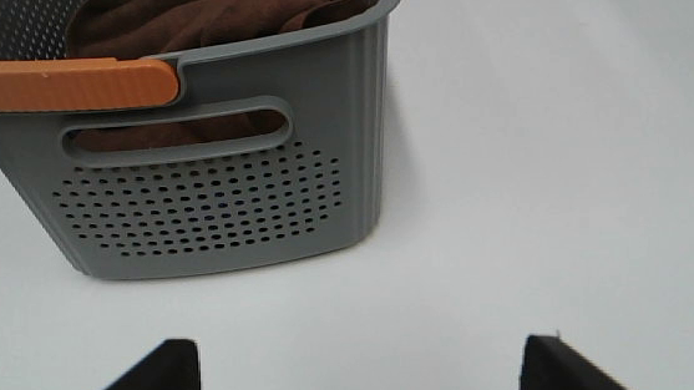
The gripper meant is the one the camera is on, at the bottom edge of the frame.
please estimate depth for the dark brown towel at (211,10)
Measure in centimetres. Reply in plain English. The estimated depth of the dark brown towel at (211,10) from the camera is 41.8 centimeters.
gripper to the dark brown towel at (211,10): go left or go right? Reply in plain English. The side of the gripper that the dark brown towel at (211,10) is on is the left.
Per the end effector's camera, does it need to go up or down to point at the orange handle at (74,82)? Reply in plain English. To point right at the orange handle at (74,82), the image-frame shift for the gripper is up.
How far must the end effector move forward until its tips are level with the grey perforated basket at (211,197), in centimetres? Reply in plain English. The gripper's remaining advance to be level with the grey perforated basket at (211,197) is 25.5 centimeters.
